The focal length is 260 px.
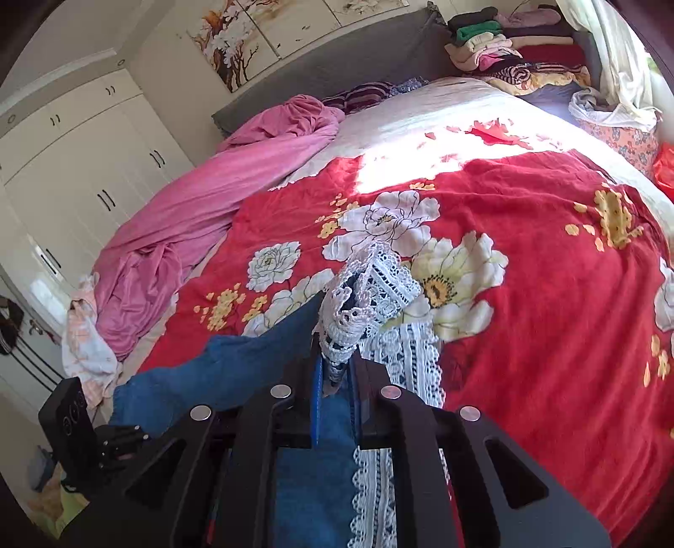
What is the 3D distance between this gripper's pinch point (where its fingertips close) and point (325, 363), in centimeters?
2.6

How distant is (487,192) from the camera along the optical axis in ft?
0.929

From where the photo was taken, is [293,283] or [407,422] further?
[293,283]

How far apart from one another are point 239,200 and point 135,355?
568 mm

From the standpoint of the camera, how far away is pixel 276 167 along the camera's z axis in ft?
2.735

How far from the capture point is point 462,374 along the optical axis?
0.163 m

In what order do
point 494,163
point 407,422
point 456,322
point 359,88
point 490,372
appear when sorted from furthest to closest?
1. point 359,88
2. point 494,163
3. point 456,322
4. point 490,372
5. point 407,422

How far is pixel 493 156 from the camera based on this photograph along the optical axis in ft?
1.080

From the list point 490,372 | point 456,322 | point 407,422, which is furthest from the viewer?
point 456,322

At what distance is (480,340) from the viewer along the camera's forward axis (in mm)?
171

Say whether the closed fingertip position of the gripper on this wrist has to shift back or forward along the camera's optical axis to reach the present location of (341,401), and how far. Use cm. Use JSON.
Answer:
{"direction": "forward", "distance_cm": 6.2}

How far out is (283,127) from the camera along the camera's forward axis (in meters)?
1.022

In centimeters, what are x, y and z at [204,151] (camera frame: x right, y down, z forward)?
(-146.3, -141.4, 239.8)

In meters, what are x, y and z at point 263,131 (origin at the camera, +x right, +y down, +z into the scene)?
(-0.324, -0.665, 1.015)

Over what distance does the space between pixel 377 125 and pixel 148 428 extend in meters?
1.105

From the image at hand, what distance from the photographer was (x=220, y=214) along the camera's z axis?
746 millimetres

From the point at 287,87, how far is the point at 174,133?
1622mm

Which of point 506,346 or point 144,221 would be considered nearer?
point 506,346

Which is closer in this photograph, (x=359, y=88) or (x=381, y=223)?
(x=381, y=223)

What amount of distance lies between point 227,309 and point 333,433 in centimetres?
29.0

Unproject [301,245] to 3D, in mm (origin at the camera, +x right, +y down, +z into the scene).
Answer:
(-51, -49, 399)

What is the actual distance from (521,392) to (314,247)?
324 millimetres

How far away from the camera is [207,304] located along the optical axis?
44.4cm

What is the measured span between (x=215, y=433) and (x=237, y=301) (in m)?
0.354

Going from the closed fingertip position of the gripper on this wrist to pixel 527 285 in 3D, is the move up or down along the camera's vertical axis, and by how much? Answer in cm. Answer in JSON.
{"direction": "up", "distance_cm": 3.0}

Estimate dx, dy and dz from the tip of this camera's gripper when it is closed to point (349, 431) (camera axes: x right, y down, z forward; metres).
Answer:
(0.010, 0.082, 0.044)

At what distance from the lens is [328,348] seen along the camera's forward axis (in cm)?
10.1
